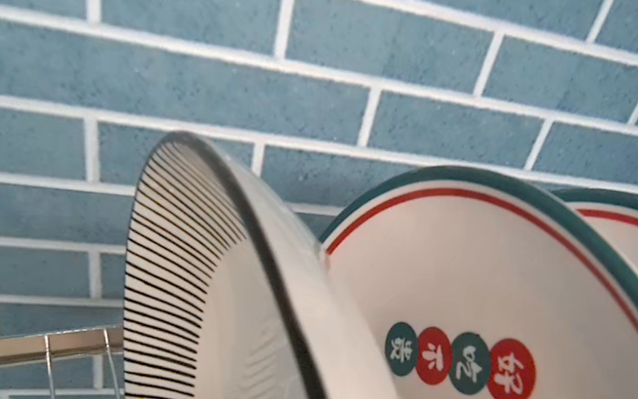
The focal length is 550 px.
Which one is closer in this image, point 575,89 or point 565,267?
point 565,267

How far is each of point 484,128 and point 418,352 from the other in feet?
0.739

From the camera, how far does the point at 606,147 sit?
406 millimetres

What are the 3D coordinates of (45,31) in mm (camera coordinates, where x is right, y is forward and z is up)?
(-134, 294, 74)

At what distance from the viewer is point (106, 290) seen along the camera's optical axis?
1.204 ft

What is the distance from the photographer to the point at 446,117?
1.202 feet

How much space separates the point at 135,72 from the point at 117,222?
0.289ft

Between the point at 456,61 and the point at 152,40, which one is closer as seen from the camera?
the point at 152,40

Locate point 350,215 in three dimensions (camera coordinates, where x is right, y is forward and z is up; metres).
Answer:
(0.012, 0.205, -0.007)

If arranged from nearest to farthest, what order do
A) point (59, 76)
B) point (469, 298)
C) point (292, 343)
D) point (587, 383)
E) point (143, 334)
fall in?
point (292, 343) < point (587, 383) < point (469, 298) < point (143, 334) < point (59, 76)

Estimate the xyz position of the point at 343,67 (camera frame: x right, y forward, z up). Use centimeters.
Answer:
(1.5, 33.6, 6.8)

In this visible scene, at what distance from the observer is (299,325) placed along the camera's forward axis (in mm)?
84

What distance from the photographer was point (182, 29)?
0.307 metres

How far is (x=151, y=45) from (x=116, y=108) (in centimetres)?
3.8

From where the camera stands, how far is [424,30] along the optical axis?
0.336 metres

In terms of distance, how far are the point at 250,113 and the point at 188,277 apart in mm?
163

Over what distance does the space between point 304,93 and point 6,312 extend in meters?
0.234

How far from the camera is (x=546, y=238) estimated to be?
0.139 meters

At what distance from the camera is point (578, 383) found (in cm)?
13.2

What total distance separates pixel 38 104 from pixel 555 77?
0.309m

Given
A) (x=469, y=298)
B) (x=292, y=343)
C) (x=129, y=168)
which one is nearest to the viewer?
(x=292, y=343)

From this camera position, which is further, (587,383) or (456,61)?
(456,61)

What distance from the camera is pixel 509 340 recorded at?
0.502 feet
